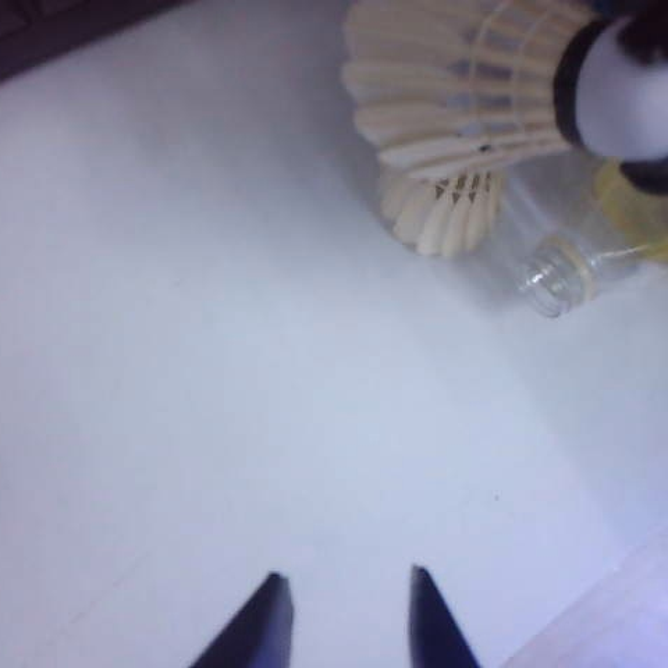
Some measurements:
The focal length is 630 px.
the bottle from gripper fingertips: 204 mm
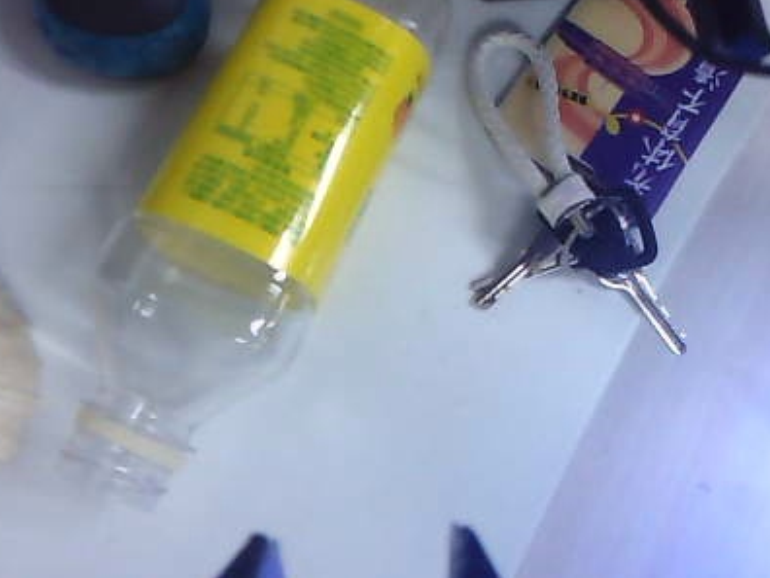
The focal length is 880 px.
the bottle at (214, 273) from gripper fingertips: 149 mm
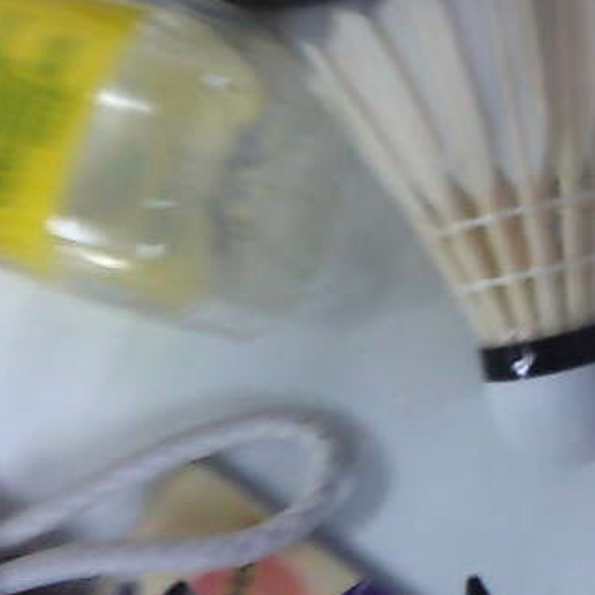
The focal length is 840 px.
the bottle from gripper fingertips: 84 mm
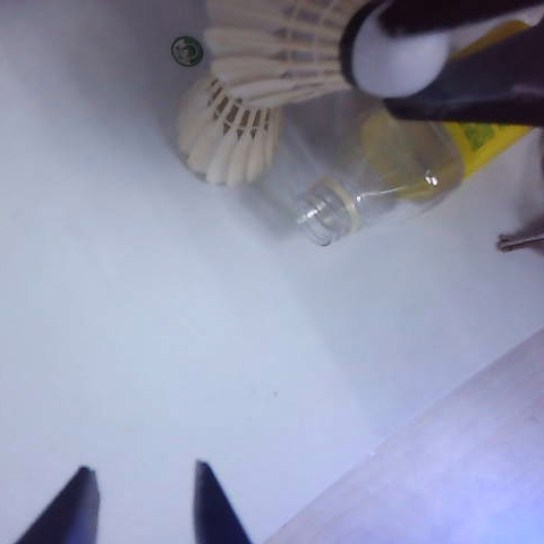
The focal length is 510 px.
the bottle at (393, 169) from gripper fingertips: 209 mm
